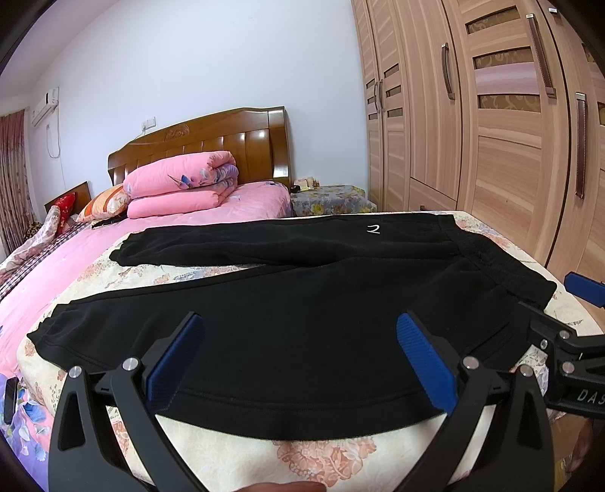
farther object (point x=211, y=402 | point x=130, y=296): point x=130, y=296
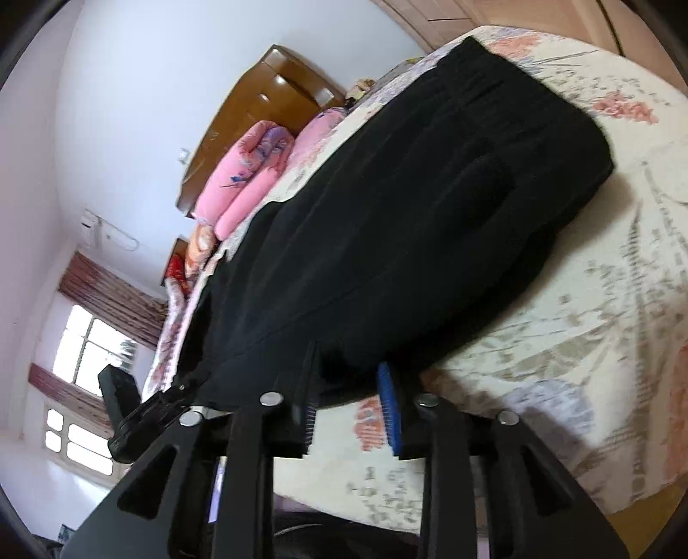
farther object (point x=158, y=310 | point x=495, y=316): point x=158, y=310
